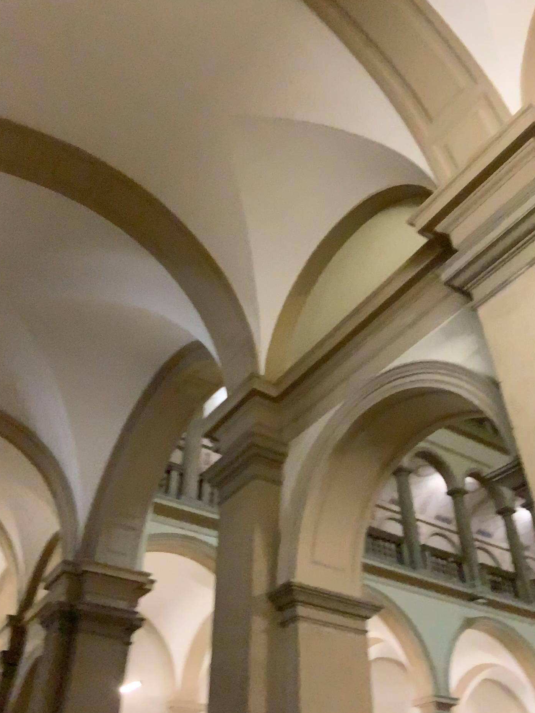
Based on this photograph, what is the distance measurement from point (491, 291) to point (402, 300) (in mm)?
976

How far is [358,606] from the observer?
3.94 m

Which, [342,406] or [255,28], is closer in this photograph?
[342,406]

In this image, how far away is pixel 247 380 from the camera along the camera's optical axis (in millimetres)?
4923

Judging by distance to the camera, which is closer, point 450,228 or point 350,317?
point 450,228

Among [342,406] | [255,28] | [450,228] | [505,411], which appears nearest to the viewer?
[505,411]

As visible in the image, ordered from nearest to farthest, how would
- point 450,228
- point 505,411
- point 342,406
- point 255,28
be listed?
point 505,411 → point 450,228 → point 342,406 → point 255,28

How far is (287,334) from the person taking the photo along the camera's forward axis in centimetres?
492

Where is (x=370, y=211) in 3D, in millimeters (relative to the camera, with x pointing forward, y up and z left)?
(4818, 1137, -808)

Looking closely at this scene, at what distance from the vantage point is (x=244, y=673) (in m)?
3.66

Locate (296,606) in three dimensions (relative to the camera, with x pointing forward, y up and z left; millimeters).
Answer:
(3806, -1549, -176)

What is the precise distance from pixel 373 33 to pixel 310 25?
0.49 metres

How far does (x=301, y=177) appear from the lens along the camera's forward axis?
4970 millimetres

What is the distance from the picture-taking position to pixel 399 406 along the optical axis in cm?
392

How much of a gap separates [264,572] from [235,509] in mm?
544

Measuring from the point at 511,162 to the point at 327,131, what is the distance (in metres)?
1.70

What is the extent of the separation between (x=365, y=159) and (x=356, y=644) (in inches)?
127

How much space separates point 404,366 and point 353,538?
129cm

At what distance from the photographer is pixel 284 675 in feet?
11.9

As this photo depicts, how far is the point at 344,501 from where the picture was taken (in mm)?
4205

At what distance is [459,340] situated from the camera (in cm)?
341

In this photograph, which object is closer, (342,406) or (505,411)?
(505,411)

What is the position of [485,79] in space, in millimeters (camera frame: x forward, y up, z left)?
(3611, 1630, -1281)
